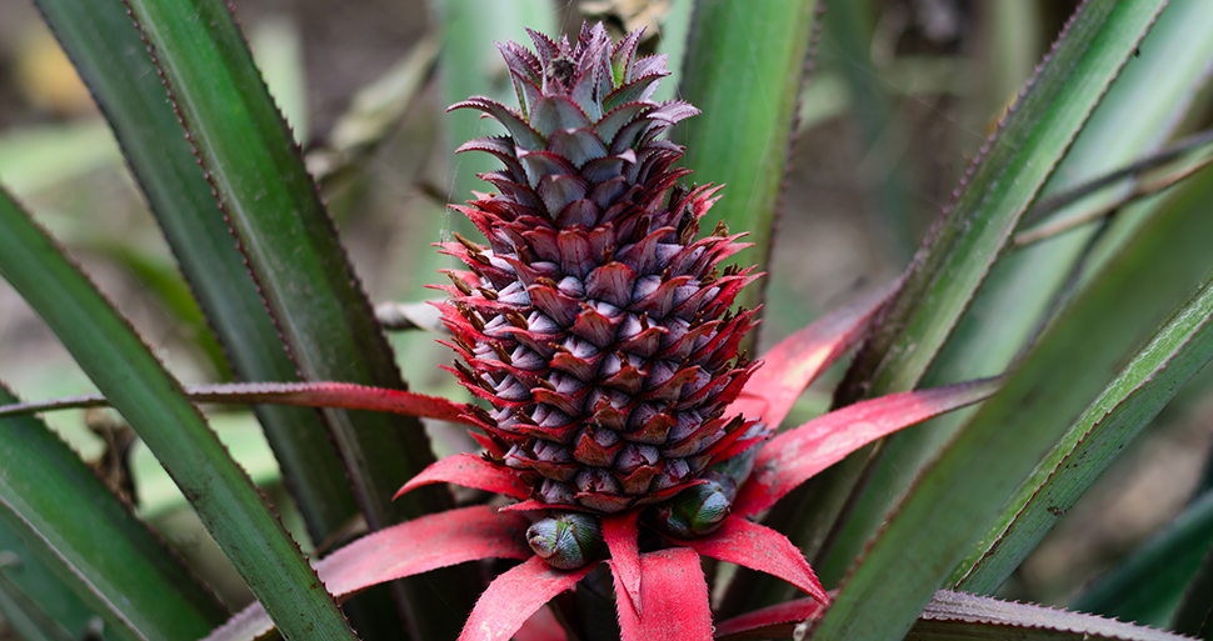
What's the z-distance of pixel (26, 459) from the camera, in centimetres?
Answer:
32.4 cm
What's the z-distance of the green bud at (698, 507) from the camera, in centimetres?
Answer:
27.7 cm
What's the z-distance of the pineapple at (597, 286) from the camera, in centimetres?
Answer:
26.8 cm
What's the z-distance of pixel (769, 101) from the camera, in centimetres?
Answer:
37.3 cm
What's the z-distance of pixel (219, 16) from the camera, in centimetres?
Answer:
31.6 cm
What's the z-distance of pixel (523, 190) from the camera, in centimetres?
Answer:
27.4 cm
